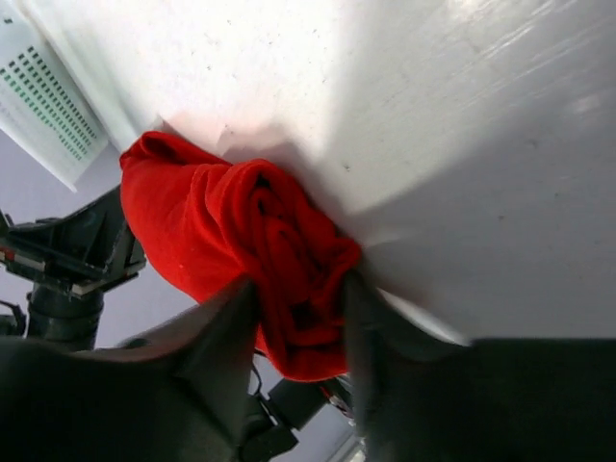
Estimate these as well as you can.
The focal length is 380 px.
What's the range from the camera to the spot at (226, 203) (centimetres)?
Looks like 12.6 centimetres.
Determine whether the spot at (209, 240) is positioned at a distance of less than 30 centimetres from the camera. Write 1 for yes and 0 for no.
1
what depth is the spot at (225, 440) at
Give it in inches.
3.5 inches from the camera.
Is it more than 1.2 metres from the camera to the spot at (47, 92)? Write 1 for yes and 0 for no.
0
